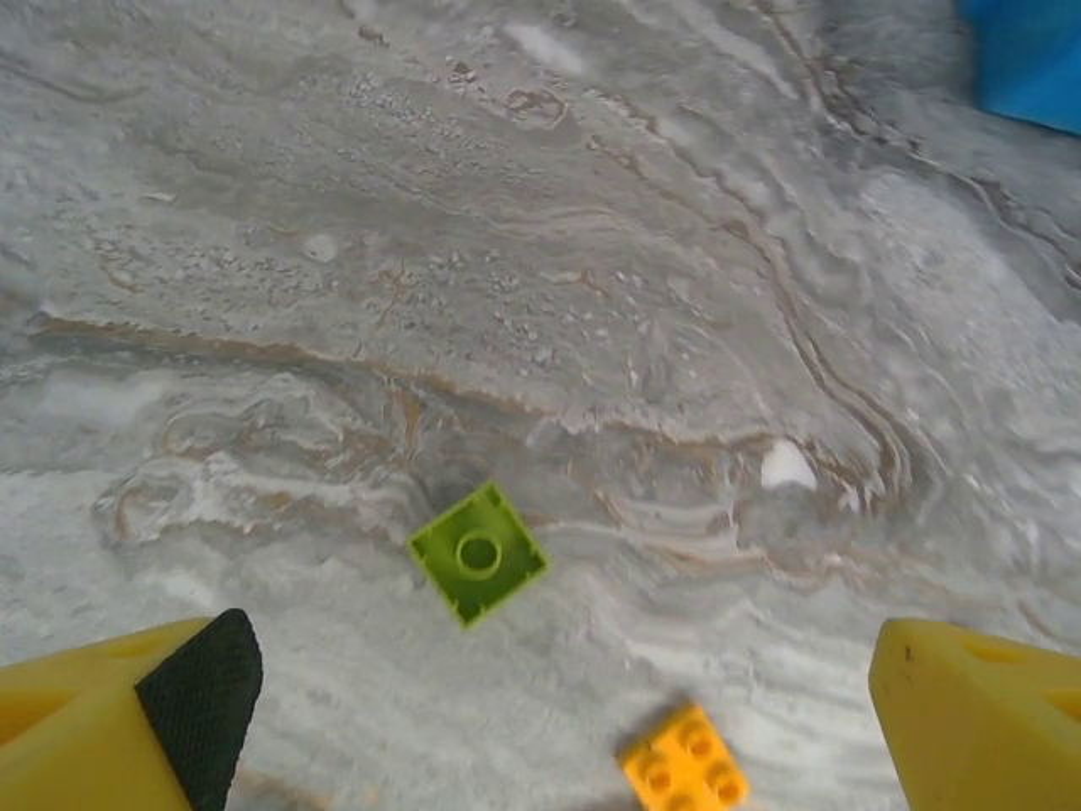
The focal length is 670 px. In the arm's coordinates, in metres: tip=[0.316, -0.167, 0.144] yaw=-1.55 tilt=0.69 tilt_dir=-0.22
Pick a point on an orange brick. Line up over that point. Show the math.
Orange brick: at (684, 762)
Where the gripper would land: (489, 602)
Error right in the image ≈ 0.063 m
Error up in the image ≈ -0.050 m
Image right, in the arm's axes = (cos(yaw), sin(yaw)) = (cos(-1.55), sin(-1.55)) = (0.021, -1.000)
Image up, in the arm's axes = (-sin(yaw), cos(yaw)) = (1.000, 0.021)
Move = error right · image right + error up · image up = 0.063 · (0.021, -1.000) + (-0.050) · (1.000, 0.021) = (-0.049, -0.064) m
Target = tip + move = (0.316, -0.167) + (-0.049, -0.064) = (0.267, -0.231) m
Distance to move = √((-0.049)² + (-0.064)²) = 0.081 m
Already lined up (within 0.02 m)? 0.081 ≥ 0.02, so no
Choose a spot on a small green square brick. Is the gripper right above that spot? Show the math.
Small green square brick: at (477, 551)
Where the gripper would land: (489, 602)
Error right in the image ≈ -0.004 m
Error up in the image ≈ 0.015 m
Image right, in the arm's axes = (cos(yaw), sin(yaw)) = (cos(-1.55), sin(-1.55)) = (0.021, -1.000)
Image up, in the arm's axes = (-sin(yaw), cos(yaw)) = (1.000, 0.021)
Move = error right · image right + error up · image up = -0.004 · (0.021, -1.000) + 0.015 · (1.000, 0.021) = (0.015, 0.004) m
Target = tip + move = (0.316, -0.167) + (0.015, 0.004) = (0.331, -0.163) m
Distance to move = √(0.015² + 0.004²) = 0.016 m
Lined up (within 0.02 m)? 0.016 < 0.02, so yes
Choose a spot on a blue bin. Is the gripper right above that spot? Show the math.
Blue bin: at (1031, 58)
Where the gripper would land: (489, 602)
Error right in the image ≈ 0.191 m
Error up in the image ≈ 0.190 m
Image right, in the arm's axes = (cos(yaw), sin(yaw)) = (cos(-1.55), sin(-1.55)) = (0.021, -1.000)
Image up, in the arm's axes = (-sin(yaw), cos(yaw)) = (1.000, 0.021)
Move = error right · image right + error up · image up = 0.191 · (0.021, -1.000) + 0.190 · (1.000, 0.021) = (0.194, -0.187) m
Target = tip + move = (0.316, -0.167) + (0.194, -0.187) = (0.510, -0.354) m
Distance to move = √(0.194² + (-0.187)²) = 0.269 m
Lined up (within 0.02 m)? 0.269 ≥ 0.02, so no
